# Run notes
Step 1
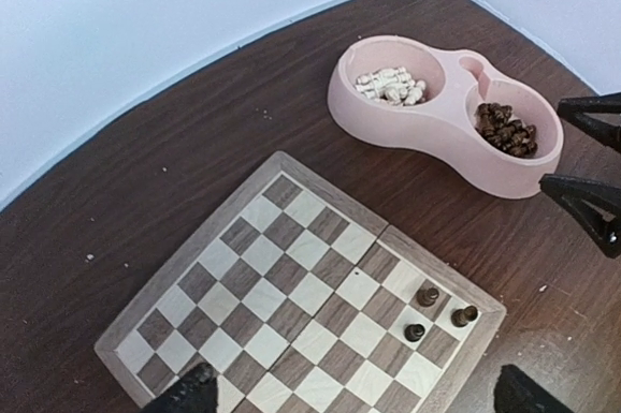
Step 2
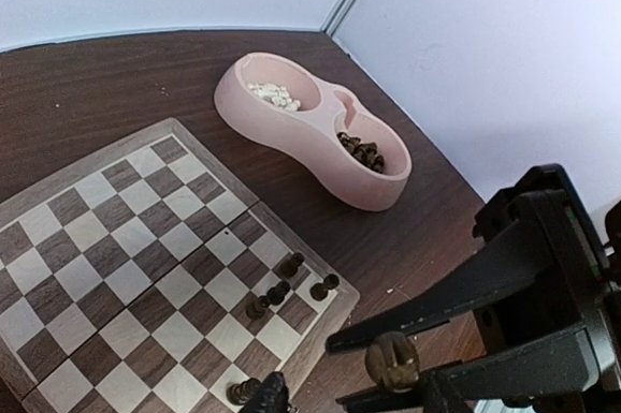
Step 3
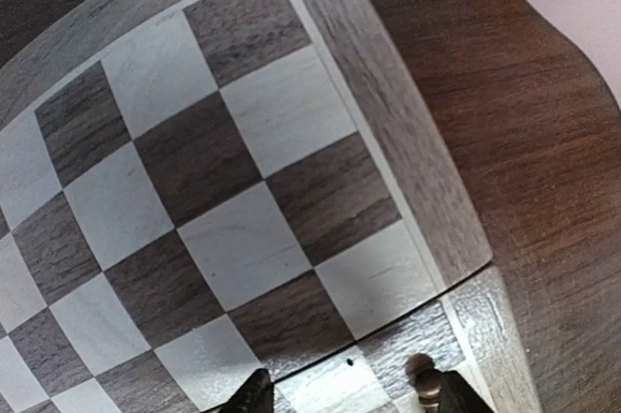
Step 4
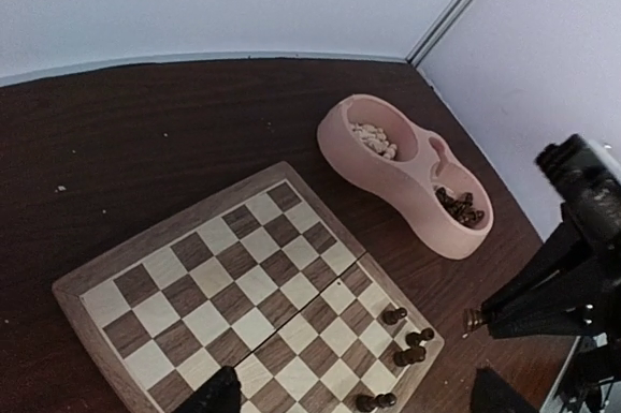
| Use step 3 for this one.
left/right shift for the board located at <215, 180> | 4.1cm left |
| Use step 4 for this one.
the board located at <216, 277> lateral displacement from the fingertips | 12.6cm left |
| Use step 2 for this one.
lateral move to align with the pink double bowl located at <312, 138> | 5.8cm left |
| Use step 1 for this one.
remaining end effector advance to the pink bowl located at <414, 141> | 33.9cm |
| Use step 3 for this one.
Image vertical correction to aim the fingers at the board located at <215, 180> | Up |
